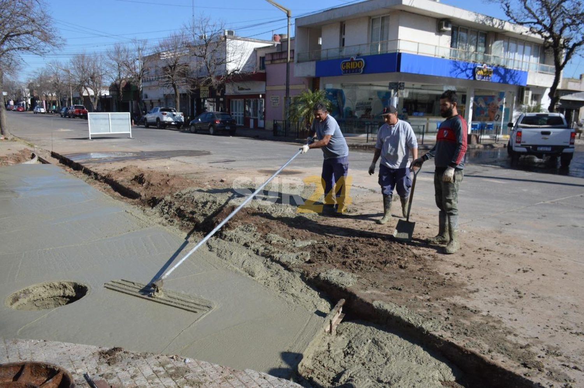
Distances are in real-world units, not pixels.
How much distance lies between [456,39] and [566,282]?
1058 inches

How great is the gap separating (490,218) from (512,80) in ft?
89.8

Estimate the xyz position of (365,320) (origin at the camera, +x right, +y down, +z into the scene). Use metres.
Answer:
(0.66, 1.13, 3.88)

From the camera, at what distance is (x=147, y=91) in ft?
182

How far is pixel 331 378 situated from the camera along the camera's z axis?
3135mm

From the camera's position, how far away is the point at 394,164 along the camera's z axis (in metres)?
6.18

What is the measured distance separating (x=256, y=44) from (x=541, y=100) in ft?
80.4

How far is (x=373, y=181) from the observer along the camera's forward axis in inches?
397

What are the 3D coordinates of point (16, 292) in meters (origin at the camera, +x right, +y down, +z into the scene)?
(-2.71, 0.97, 4.27)

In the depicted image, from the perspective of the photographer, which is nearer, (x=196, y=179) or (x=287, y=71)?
(x=196, y=179)

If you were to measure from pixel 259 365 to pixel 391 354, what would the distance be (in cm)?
100

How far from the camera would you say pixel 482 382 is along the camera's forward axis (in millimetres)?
3010

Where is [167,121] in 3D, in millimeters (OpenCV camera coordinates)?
(-10109, -5898, 35188)

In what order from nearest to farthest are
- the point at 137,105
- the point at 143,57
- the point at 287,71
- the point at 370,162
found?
the point at 370,162 → the point at 287,71 → the point at 143,57 → the point at 137,105

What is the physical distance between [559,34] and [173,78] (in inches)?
1141

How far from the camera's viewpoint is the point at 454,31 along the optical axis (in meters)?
27.5

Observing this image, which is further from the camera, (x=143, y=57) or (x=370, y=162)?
(x=143, y=57)

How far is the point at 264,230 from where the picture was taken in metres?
5.95

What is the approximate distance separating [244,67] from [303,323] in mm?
36118

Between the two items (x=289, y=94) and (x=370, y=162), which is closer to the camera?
(x=370, y=162)

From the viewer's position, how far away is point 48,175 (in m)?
10.9

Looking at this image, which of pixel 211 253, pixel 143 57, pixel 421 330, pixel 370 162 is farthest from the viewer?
pixel 143 57

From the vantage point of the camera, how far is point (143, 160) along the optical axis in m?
13.6
